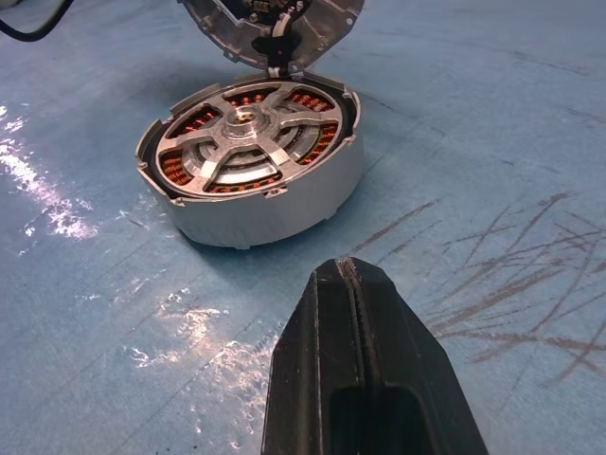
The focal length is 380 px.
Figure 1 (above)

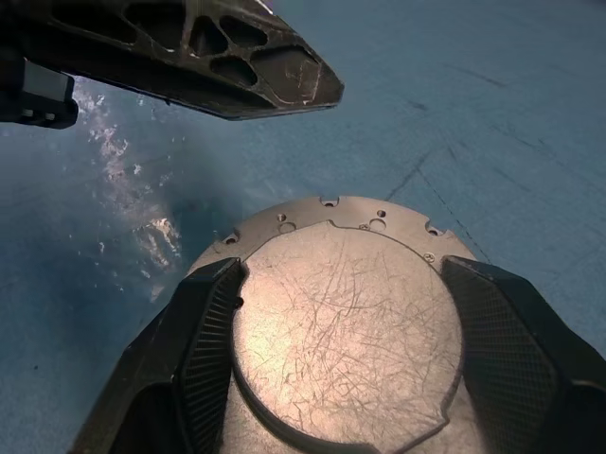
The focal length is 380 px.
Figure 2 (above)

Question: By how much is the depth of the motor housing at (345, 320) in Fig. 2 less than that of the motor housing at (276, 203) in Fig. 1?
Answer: 1.6 inches

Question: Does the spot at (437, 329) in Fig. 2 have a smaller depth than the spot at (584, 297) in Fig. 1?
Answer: yes

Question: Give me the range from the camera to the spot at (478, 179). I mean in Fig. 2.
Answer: approximately 7.3 inches

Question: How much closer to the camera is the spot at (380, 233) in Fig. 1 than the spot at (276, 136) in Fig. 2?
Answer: 2.0 inches

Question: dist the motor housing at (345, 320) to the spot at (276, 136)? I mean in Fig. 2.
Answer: approximately 5.1 inches

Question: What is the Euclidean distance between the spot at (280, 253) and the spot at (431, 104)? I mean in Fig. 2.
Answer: approximately 6.6 inches

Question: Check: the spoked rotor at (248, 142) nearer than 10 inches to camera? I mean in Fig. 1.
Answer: yes

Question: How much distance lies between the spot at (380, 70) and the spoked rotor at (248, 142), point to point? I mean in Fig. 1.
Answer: approximately 5.2 inches

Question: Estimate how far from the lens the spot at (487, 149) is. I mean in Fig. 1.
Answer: approximately 6.7 inches

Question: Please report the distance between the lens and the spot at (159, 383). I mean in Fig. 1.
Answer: approximately 4.6 inches

